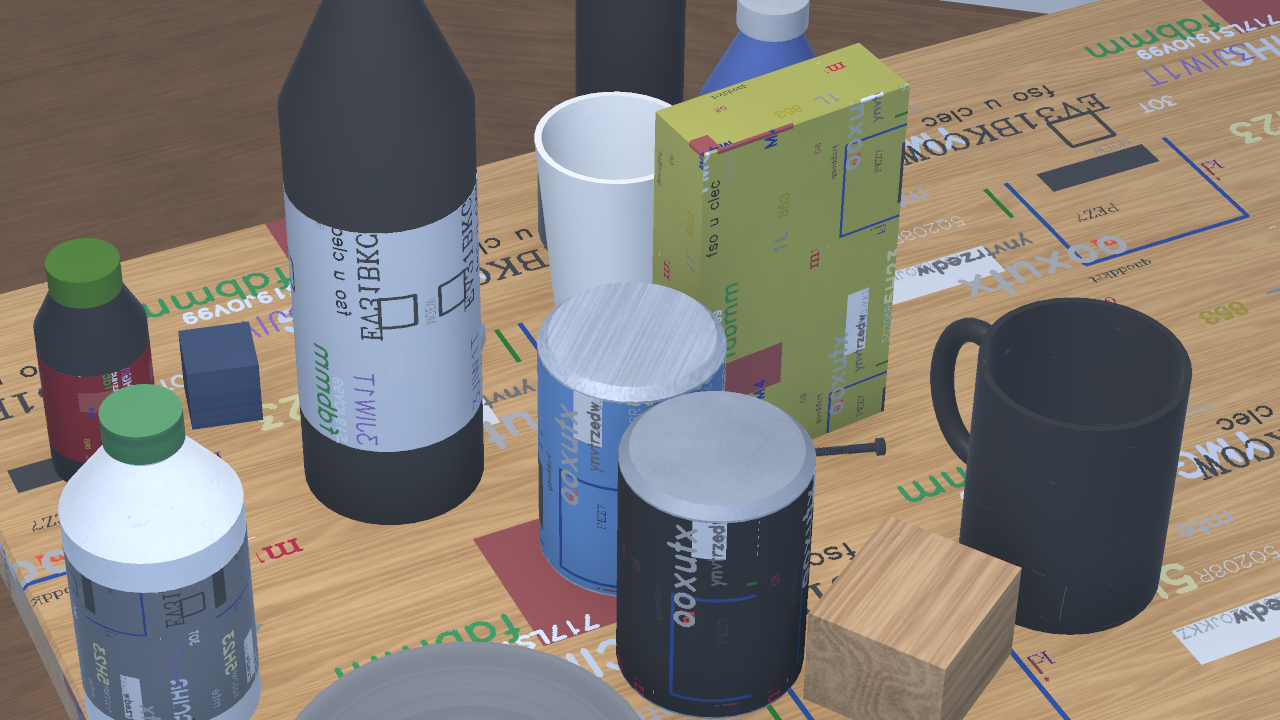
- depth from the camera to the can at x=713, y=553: 1.14 m
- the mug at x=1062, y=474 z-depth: 1.19 m
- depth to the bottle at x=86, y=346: 1.25 m
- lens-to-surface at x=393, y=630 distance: 1.24 m
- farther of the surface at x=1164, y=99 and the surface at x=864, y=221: The surface at x=1164, y=99
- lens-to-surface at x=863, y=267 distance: 1.28 m
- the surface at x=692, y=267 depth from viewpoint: 1.24 m
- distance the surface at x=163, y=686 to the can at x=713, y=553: 0.21 m
